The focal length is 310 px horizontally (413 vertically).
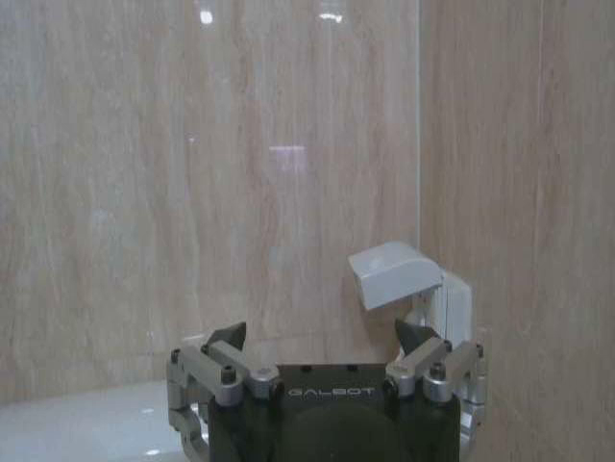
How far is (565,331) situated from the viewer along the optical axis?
0.908ft

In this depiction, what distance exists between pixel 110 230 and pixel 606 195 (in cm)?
56.7

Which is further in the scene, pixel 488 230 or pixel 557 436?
pixel 488 230

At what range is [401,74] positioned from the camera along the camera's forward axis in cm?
46.0

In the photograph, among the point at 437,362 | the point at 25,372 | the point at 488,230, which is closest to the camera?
the point at 437,362

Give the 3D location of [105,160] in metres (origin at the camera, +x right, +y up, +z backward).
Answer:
(-0.292, 0.081, -0.437)

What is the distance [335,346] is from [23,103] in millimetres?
517

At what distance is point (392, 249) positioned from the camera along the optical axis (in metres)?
0.436

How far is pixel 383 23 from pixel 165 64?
12.48 inches

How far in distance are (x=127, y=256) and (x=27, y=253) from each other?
0.458ft

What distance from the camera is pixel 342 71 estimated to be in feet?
1.479

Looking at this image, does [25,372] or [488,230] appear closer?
[488,230]

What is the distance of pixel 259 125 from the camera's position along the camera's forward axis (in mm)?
447

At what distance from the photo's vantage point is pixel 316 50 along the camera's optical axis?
0.444 meters

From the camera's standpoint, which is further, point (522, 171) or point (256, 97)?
point (256, 97)

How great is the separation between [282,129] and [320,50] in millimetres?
101

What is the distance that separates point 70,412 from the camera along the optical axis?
373 millimetres

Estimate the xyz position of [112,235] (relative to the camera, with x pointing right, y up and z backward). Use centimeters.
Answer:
(-29.0, 0.0, -45.1)

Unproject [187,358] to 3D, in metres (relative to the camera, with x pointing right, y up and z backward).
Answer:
(-0.055, -0.042, -0.138)

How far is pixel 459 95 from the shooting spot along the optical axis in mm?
423

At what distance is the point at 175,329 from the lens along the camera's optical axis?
472mm

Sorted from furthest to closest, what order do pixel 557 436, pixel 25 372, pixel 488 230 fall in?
pixel 25 372 → pixel 488 230 → pixel 557 436

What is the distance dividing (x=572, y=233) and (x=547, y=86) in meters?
0.106
